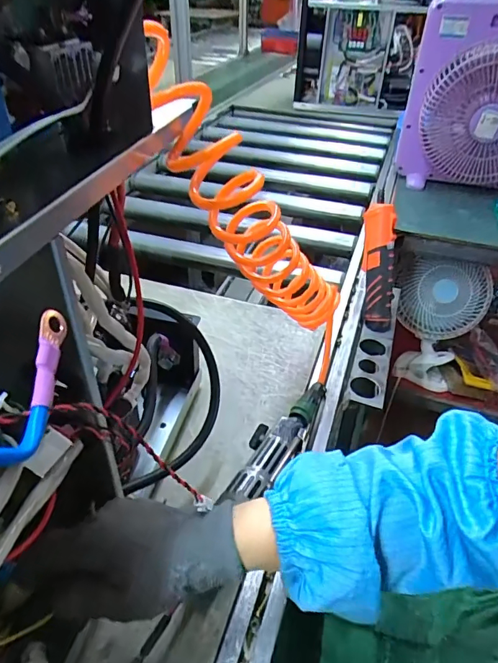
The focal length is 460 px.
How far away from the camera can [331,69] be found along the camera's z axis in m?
1.342

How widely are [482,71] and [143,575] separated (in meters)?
0.969

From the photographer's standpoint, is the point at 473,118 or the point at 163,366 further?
the point at 473,118

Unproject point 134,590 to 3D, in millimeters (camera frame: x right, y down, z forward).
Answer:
(-72, 162, 284)

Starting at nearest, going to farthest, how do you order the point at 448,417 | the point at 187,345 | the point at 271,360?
the point at 448,417, the point at 187,345, the point at 271,360

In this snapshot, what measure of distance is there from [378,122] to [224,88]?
3.193ft

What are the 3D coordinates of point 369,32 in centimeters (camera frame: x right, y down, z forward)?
(34.1, -84.6, 128.6)

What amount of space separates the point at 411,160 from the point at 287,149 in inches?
15.79

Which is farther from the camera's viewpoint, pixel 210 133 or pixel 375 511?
pixel 210 133

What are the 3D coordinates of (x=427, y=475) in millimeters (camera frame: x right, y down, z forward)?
(118, 95, 301)

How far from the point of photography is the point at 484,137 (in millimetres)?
892

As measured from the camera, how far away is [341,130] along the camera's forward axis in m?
1.420

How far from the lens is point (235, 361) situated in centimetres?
61.1

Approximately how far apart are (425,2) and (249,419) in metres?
1.289

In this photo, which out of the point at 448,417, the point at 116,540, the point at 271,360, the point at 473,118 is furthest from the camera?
the point at 473,118

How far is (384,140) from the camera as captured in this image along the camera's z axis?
1387mm

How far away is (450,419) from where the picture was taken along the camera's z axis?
1.099 ft

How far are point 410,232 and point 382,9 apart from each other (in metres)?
0.786

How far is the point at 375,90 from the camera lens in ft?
4.718

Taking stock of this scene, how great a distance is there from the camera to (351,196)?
1103 millimetres

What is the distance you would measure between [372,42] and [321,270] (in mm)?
915

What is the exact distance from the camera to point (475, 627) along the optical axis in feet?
1.284

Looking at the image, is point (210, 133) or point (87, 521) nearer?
point (87, 521)
